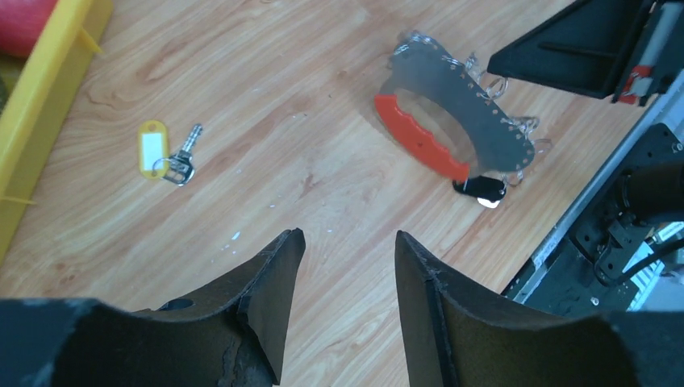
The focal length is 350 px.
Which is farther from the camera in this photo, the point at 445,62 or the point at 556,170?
the point at 556,170

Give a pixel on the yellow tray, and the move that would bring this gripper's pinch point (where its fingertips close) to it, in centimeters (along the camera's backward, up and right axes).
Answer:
[49,106], offset (-9.0, 8.0, -20.6)

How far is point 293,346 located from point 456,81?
249 millimetres

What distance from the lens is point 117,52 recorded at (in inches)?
11.18

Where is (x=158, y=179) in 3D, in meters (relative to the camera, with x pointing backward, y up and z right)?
(-0.279, 0.014, -0.153)

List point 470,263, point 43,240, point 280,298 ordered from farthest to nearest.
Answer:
point 470,263 → point 43,240 → point 280,298

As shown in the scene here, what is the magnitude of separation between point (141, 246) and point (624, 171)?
48.7cm

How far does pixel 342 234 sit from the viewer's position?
0.309 meters

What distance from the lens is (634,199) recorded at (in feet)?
1.194

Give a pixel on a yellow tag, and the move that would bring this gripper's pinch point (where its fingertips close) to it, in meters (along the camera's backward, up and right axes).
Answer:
(151, 147), offset (-0.128, 0.057, -0.156)

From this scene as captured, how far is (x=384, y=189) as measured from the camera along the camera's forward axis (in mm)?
325

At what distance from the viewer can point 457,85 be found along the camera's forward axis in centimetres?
27.1

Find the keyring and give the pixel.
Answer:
(477, 130)

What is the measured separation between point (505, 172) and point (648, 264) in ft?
0.610

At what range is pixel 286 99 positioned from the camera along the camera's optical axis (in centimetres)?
31.3

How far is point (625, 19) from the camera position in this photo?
195mm

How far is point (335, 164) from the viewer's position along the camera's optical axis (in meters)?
0.317

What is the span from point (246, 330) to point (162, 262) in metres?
0.233

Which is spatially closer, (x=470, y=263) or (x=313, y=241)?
(x=313, y=241)

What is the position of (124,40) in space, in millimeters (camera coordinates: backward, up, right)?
(-286, 130, -186)
